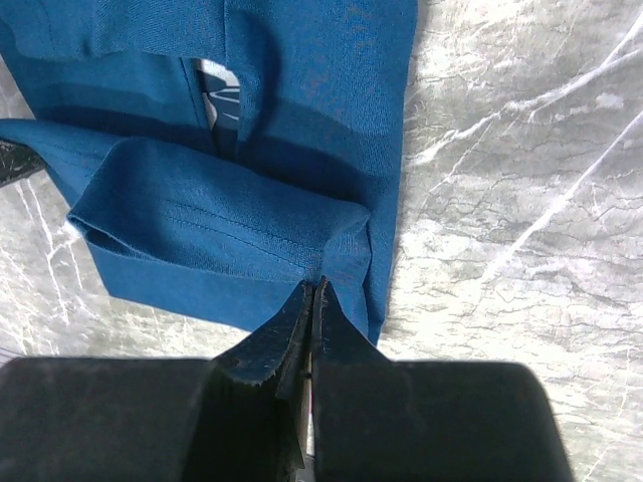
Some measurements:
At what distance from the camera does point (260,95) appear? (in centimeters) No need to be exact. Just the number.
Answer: 16
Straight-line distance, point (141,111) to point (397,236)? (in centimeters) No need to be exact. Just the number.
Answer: 15
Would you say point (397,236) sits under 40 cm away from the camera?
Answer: yes
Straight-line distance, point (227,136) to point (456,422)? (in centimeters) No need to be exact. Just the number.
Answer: 18
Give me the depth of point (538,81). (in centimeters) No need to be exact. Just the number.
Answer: 14
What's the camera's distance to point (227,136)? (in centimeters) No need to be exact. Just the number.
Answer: 19
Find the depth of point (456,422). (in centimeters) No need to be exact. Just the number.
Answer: 3
